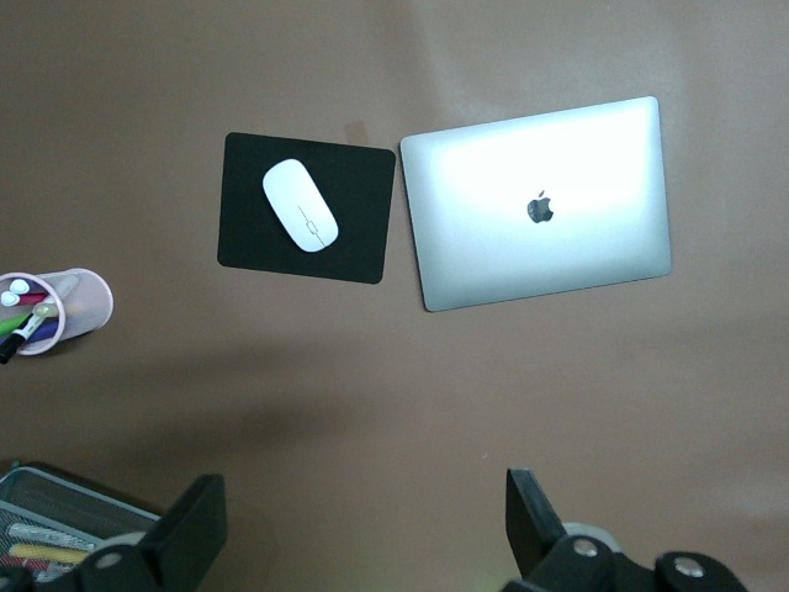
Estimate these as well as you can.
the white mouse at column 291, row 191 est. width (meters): 0.06
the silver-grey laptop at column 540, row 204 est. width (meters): 0.21
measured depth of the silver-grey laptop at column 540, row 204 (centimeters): 57
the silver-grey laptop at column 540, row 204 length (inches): 12
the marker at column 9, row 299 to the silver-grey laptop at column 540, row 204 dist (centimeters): 58
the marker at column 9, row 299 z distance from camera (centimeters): 48
